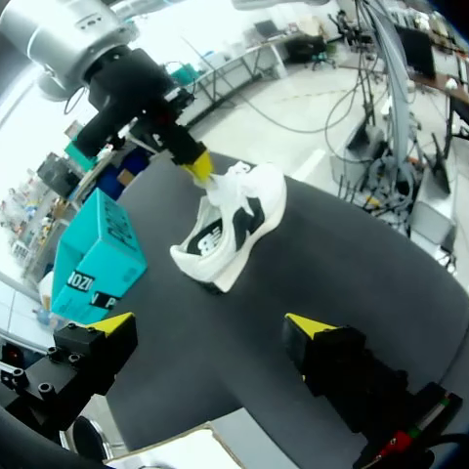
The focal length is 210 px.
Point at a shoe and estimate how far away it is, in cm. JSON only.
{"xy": [243, 202], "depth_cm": 34.8}
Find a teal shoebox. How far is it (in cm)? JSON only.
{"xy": [100, 263], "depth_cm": 43.7}
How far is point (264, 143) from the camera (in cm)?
187.8
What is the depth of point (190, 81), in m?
2.249
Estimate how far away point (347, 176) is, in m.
0.890
